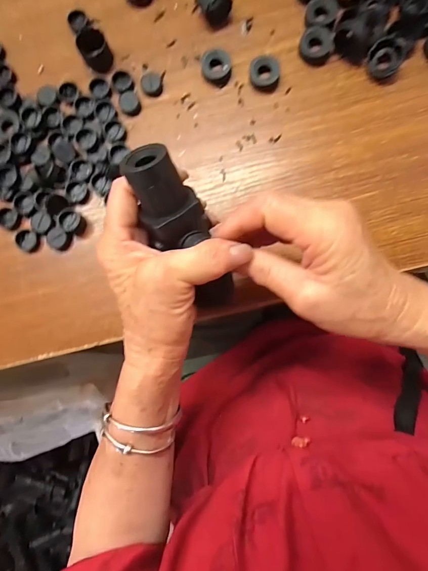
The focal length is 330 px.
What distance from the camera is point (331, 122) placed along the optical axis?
0.32m

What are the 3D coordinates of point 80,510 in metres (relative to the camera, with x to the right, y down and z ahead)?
(-0.119, 0.201, 0.296)

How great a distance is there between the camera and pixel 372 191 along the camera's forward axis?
0.31m

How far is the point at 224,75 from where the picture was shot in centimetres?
32.0

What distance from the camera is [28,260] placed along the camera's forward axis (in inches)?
12.78

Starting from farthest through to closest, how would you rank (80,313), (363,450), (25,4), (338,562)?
1. (25,4)
2. (80,313)
3. (363,450)
4. (338,562)

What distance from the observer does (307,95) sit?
1.049 ft

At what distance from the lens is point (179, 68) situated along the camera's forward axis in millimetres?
332

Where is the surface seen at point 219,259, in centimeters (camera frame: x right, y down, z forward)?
(0.3, -1.6, 20.6)

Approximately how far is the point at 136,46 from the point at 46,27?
0.10m

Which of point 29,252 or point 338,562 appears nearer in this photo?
point 338,562

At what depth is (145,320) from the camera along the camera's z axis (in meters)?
0.21

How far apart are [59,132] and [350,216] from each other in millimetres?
292

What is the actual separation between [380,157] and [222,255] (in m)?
0.21

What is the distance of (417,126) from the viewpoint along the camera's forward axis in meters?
0.31

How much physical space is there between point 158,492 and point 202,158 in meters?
0.30

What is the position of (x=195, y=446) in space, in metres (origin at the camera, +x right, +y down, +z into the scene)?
(-0.021, 0.176, 0.363)

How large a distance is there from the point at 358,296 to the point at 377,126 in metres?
0.21

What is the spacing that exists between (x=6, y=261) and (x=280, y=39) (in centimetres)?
34.7

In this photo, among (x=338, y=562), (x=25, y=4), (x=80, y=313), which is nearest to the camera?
(x=338, y=562)

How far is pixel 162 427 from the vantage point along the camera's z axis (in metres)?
0.27

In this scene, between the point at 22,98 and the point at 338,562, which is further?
the point at 22,98

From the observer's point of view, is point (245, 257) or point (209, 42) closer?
point (245, 257)
